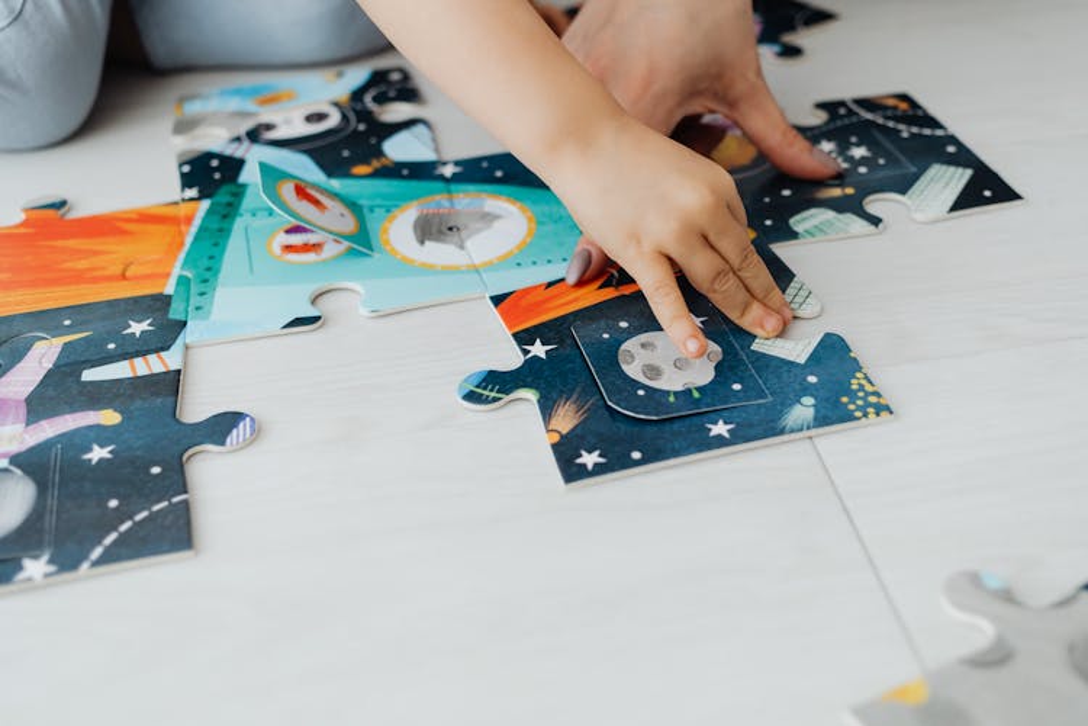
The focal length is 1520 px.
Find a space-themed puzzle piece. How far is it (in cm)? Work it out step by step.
Position in the image: (659, 388)
Edges: (467, 376), (888, 405)
Size in pixels = √((888 - 467)² + (405 - 376)²) = 422 px
True size ≈ 15.5 cm
Depth = focal length · true size / size in pixels = 1520 · 15.5 / 422 = 55.8 cm
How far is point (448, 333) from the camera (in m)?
0.594
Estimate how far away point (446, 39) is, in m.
0.563
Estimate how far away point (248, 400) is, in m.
0.568
